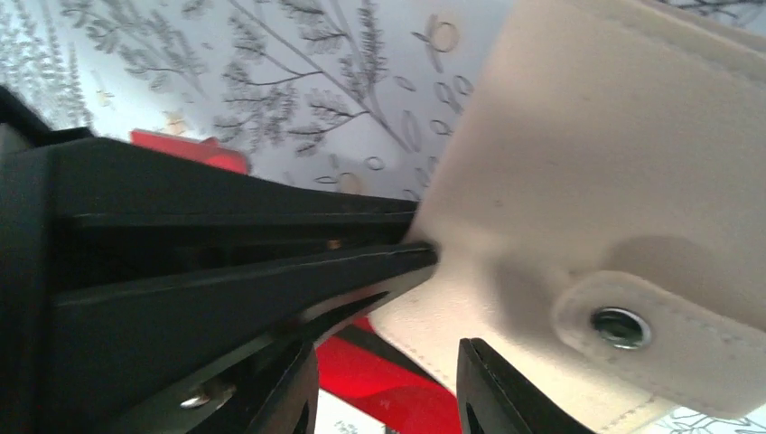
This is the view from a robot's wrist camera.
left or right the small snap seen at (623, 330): right
